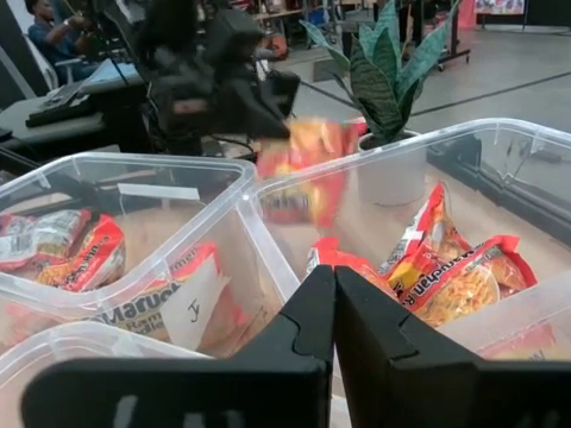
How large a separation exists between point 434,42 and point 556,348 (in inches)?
14.84

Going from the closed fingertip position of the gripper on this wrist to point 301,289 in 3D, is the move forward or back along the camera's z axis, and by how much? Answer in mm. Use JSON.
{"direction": "back", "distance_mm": 22}

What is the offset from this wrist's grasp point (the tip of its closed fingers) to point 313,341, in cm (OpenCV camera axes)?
(-0.8, 0.2, -4.5)

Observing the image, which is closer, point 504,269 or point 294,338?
point 294,338

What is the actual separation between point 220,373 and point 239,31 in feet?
1.274

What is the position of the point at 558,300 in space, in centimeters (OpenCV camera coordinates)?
(12.2, 3.8, 16.7)

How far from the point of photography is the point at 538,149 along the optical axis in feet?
1.051

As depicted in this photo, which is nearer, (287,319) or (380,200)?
(287,319)

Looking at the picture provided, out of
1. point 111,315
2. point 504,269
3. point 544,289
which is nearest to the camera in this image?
point 544,289

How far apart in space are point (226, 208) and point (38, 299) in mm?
130

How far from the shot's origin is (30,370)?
0.632 feet

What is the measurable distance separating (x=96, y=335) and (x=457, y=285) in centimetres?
22.4

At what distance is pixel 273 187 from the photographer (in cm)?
30.6

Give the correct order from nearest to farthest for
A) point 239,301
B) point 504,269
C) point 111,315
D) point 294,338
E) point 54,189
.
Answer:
point 294,338 < point 111,315 < point 504,269 < point 239,301 < point 54,189

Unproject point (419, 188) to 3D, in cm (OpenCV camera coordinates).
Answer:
(13.3, -2.5, 38.1)

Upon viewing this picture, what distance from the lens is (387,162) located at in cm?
33.8

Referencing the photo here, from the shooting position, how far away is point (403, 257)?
1.004 feet

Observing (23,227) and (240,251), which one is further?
(23,227)

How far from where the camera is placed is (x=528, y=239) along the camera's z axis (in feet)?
1.337

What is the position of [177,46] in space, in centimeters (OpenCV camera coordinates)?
(-10.9, -16.9, 39.3)

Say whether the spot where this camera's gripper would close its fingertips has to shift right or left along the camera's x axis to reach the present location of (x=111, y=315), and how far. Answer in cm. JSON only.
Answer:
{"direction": "left", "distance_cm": 10.9}

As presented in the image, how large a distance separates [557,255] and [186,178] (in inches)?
14.95

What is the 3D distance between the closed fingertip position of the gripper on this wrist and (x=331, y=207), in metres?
0.237

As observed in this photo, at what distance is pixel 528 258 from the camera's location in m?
0.383

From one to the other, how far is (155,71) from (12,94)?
2093mm

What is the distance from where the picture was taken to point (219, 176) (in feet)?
1.182

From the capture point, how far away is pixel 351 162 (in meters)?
0.324
